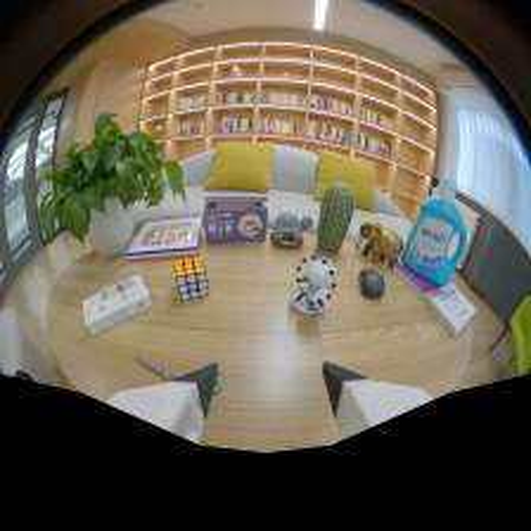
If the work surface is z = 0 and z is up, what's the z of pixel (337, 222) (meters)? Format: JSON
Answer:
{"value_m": 0.094}
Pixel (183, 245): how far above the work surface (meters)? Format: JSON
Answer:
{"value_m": 0.025}
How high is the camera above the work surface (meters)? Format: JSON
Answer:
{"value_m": 0.259}
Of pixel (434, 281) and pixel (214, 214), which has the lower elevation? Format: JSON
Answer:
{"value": "pixel (434, 281)"}
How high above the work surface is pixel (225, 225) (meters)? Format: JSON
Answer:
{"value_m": 0.052}
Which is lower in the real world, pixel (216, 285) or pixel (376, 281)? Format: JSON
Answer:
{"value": "pixel (216, 285)"}
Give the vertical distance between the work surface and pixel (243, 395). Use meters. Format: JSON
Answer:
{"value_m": 0.000}
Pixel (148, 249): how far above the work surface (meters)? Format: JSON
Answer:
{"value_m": 0.026}
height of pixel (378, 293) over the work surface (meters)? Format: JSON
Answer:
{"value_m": 0.017}
